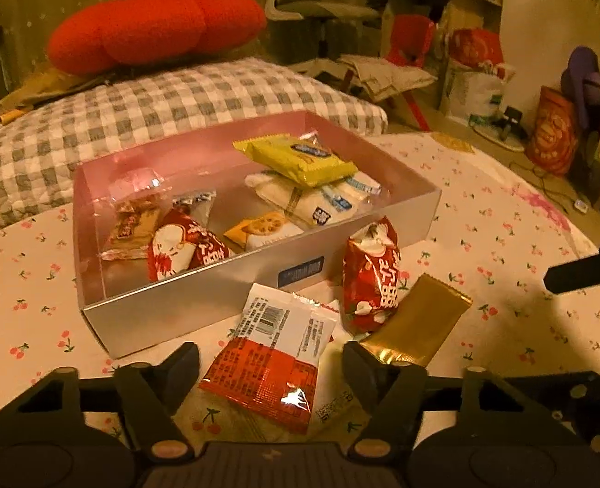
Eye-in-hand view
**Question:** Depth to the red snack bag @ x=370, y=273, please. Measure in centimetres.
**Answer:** About 18.8 cm

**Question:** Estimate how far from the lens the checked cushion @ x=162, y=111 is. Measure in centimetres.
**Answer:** About 33.5 cm

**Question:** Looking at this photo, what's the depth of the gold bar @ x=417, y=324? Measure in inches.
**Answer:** About 7.3 in

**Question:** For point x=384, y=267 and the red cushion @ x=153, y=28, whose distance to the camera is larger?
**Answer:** The red cushion @ x=153, y=28

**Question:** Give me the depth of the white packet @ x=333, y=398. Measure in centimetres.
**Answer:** About 14.9 cm

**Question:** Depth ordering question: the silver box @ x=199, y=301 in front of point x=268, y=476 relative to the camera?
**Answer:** No

